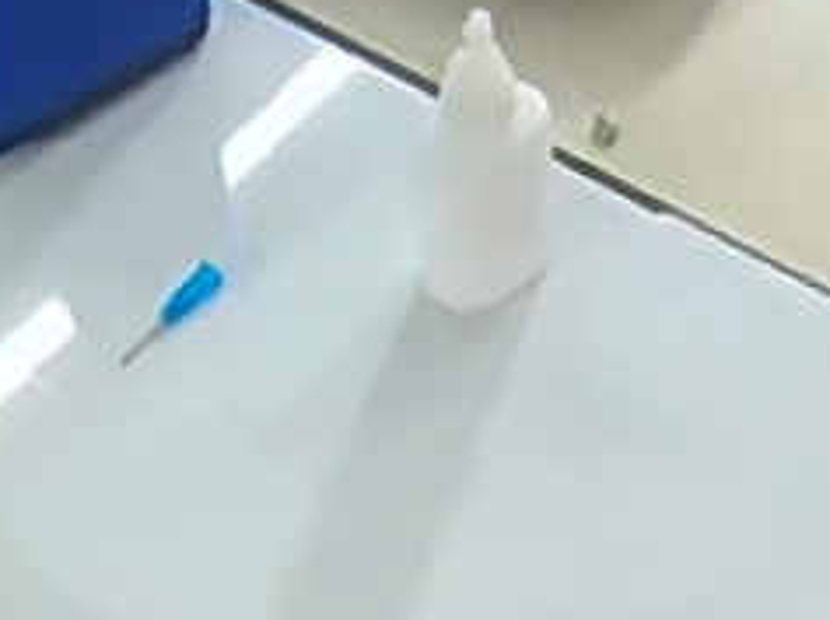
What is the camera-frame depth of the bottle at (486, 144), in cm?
45.8
